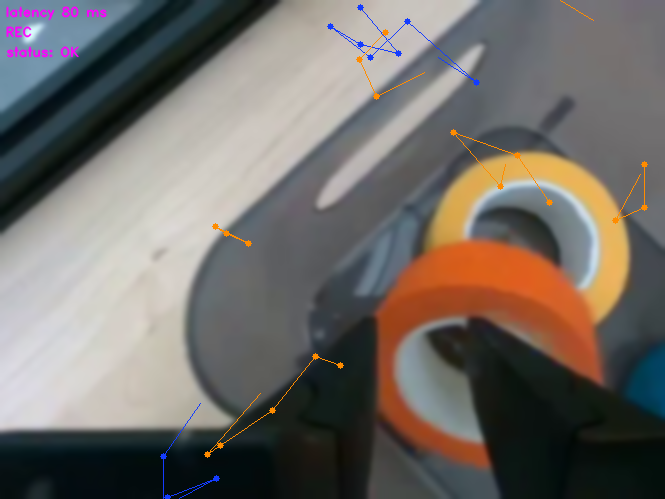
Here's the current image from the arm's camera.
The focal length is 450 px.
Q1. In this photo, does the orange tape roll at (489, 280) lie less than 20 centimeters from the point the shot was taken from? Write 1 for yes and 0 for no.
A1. 1

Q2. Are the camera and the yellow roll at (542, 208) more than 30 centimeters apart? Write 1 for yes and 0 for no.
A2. 0

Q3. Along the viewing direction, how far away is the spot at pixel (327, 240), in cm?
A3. 15.9 centimeters.

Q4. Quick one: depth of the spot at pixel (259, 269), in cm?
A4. 16.0 centimeters.

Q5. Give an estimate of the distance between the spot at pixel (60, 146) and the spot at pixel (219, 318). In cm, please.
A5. 7.9 centimeters.

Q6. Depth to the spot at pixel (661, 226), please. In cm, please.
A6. 15.0 centimeters.

